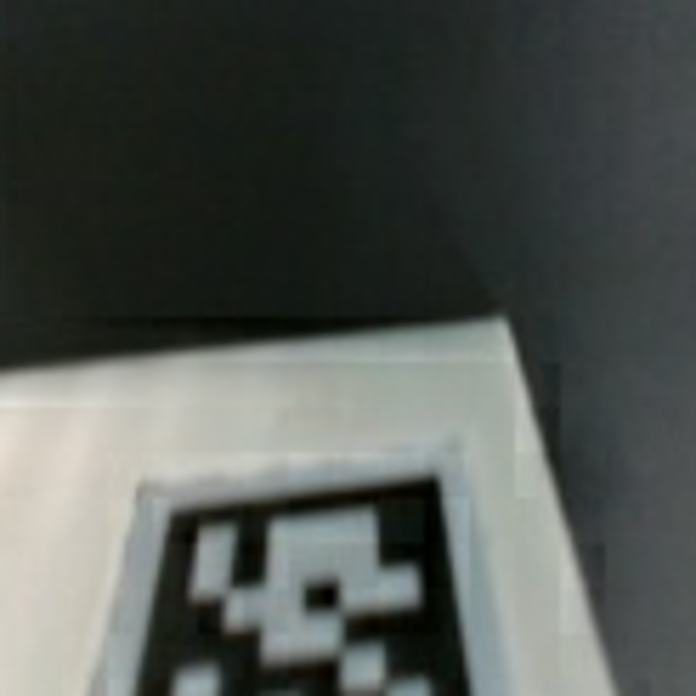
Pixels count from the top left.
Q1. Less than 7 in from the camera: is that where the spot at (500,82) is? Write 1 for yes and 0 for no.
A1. 1

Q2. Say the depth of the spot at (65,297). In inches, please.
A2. 3.1 in

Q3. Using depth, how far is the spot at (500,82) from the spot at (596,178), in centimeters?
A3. 1.0 cm

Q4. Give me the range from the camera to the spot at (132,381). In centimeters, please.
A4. 7.8 cm

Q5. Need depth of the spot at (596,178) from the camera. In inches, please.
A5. 3.0 in

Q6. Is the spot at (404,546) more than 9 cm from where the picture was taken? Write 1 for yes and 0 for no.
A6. 0

